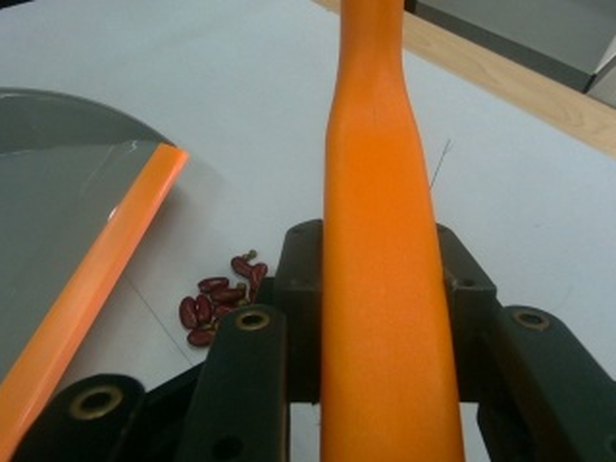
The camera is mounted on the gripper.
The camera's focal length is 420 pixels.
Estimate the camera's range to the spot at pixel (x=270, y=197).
25.9 cm.
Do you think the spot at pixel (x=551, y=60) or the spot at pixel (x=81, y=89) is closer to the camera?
The spot at pixel (x=81, y=89).
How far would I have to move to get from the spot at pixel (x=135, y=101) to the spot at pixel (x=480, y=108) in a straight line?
26.4 cm.
